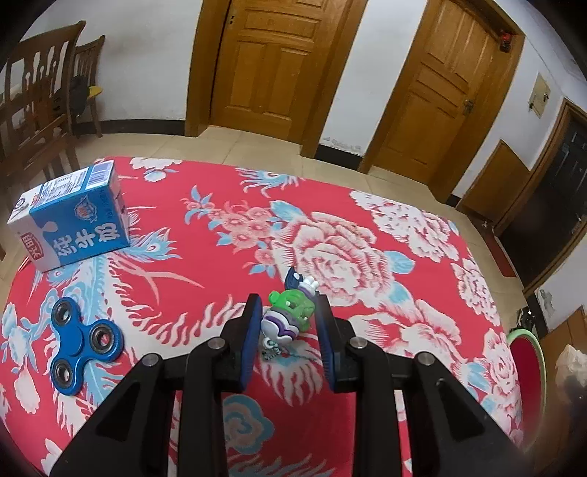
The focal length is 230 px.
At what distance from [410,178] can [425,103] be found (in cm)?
75.3

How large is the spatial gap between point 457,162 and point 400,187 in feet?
2.17

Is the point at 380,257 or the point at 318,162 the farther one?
the point at 318,162

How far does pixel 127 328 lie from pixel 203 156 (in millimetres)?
1394

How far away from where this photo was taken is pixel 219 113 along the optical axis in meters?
1.53

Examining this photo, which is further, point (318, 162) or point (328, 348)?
point (318, 162)

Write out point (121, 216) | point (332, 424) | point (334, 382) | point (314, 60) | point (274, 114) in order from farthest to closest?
point (274, 114) > point (314, 60) > point (121, 216) > point (332, 424) > point (334, 382)

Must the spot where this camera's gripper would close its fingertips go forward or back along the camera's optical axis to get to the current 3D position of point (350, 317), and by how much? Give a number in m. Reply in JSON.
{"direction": "forward", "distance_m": 0.031}

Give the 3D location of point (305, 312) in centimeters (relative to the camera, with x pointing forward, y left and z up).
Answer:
(11.5, -0.8, -3.6)

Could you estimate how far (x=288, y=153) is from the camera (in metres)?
1.53

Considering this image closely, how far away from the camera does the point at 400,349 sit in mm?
150

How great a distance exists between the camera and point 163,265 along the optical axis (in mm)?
153

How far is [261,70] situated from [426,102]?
4.314 ft

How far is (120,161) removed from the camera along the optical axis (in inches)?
8.82

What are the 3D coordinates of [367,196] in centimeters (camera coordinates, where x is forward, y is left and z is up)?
(28.8, -10.4, 6.3)

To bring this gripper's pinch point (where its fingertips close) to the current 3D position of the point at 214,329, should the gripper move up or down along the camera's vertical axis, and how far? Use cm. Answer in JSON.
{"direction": "down", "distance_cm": 2.1}

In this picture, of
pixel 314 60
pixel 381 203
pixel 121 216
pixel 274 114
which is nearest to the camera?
pixel 121 216

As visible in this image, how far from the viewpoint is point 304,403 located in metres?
0.11

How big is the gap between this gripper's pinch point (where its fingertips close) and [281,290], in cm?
3.5

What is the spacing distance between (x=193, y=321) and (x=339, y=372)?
10.4 centimetres

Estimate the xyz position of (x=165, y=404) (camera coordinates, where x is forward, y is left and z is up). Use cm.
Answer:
(5.3, 4.3, -5.5)

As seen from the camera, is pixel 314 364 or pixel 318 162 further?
pixel 318 162

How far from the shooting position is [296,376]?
0.12m

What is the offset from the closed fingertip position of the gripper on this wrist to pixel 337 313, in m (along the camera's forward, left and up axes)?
(0.032, -0.035, -0.018)

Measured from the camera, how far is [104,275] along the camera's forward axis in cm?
13.0

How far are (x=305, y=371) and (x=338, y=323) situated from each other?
0.191ft

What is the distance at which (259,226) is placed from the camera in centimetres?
20.4
